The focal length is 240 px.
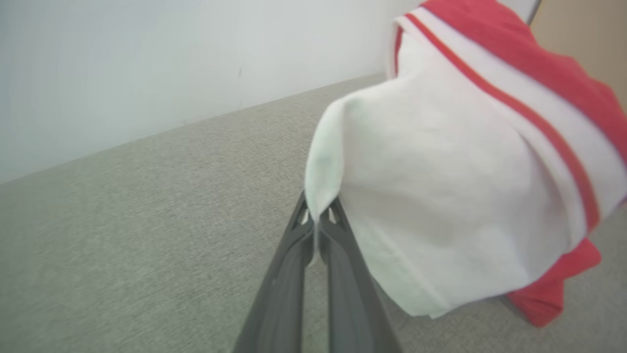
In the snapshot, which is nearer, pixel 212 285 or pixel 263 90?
pixel 212 285

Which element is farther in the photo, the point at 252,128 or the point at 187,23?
the point at 187,23

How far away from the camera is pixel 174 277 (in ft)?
0.47

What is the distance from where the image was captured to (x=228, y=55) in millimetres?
409

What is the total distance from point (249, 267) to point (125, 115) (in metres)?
0.37

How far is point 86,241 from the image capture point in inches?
6.28

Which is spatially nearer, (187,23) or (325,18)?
(187,23)

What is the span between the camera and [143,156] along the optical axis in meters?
0.24

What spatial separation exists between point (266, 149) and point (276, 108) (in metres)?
0.11

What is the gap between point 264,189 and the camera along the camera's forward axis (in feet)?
0.65

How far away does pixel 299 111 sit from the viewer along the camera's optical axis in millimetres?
316

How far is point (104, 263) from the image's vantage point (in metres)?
0.15

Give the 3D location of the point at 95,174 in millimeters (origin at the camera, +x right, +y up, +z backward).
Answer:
(-205, -4, -221)

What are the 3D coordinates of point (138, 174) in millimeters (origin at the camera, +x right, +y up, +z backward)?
(-158, -3, -217)

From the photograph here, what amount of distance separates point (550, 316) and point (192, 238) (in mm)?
222

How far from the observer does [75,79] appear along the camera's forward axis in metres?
0.31

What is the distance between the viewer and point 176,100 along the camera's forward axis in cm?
39.9

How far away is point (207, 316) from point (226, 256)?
1.36 inches

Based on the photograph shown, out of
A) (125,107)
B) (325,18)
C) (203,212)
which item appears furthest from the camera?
(325,18)

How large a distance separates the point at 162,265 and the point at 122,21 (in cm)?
34.6

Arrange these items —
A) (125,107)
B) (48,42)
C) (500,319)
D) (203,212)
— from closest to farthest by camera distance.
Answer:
(500,319) → (203,212) → (48,42) → (125,107)

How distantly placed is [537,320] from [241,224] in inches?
7.47

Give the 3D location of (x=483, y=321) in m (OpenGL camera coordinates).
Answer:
(0.098, -0.086, -0.133)
